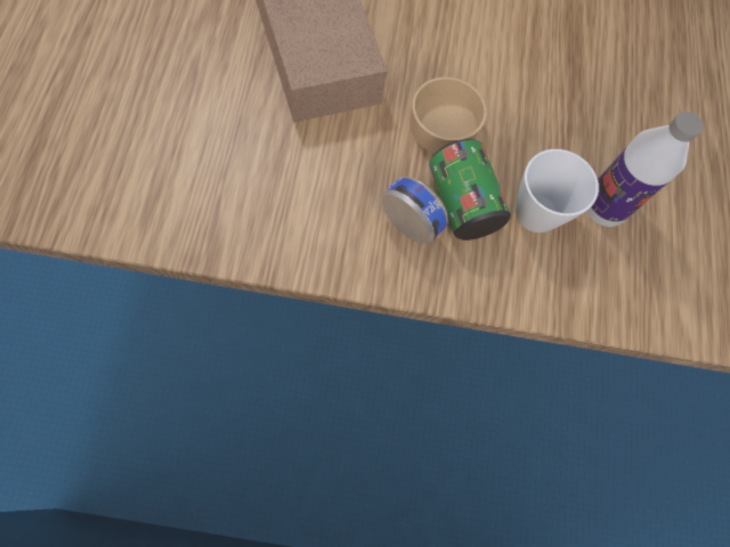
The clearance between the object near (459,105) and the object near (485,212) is 0.7 inches.
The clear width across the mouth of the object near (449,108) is 3.7 inches.
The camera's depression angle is 69°.
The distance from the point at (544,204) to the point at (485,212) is 5.4 inches.
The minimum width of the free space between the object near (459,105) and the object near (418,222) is 3.3 inches.
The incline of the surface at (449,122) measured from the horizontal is 0°.
